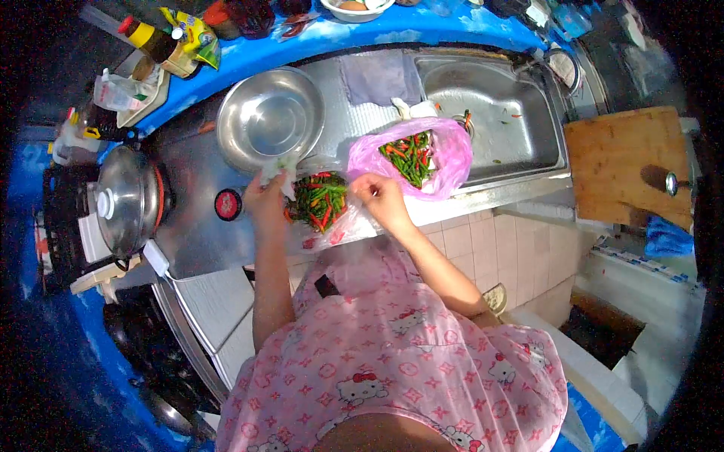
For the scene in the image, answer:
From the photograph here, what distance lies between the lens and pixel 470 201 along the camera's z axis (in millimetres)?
576

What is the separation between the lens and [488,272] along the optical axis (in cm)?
149.3

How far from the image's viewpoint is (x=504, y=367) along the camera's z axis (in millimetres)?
187

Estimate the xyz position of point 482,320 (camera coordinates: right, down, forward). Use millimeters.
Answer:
(205, 145, 321)

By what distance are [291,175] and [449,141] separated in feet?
1.294

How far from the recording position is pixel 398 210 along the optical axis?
0.363 metres

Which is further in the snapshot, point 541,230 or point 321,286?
point 541,230

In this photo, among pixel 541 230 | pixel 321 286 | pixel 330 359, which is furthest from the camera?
pixel 541 230

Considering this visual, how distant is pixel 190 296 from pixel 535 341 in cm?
112.0

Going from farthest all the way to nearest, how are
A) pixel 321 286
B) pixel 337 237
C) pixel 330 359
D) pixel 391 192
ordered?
pixel 337 237 → pixel 321 286 → pixel 391 192 → pixel 330 359

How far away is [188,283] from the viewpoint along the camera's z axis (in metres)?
0.792

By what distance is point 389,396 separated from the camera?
18.6 cm

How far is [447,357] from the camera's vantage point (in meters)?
0.218

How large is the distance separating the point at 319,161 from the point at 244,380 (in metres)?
0.469

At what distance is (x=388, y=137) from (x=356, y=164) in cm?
8.5

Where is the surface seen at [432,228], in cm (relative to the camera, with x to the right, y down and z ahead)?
(46.7, -2.8, 139.1)

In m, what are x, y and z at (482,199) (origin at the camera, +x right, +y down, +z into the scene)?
(0.350, -0.095, 0.577)

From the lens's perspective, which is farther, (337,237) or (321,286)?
(337,237)

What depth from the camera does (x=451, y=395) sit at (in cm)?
17.5

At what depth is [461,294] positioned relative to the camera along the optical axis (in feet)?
1.143

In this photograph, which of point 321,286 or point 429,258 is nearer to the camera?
point 429,258

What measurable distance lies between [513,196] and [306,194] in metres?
0.598

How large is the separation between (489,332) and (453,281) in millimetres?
111
